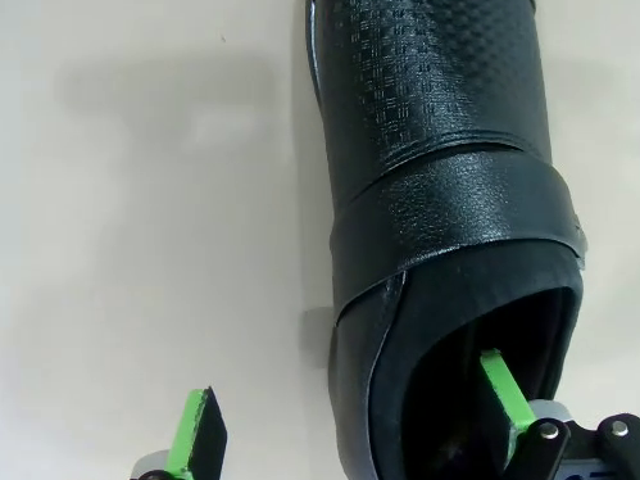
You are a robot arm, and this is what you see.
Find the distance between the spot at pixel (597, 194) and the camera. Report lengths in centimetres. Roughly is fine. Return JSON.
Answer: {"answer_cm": 22}
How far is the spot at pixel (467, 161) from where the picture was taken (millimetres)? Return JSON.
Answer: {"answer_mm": 109}
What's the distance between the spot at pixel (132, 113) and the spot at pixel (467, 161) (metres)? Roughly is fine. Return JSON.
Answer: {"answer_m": 0.12}
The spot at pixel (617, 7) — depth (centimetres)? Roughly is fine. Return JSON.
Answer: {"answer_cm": 19}
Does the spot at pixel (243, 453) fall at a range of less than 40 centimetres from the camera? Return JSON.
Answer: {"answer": true}
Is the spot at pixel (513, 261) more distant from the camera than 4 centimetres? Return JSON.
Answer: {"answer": true}
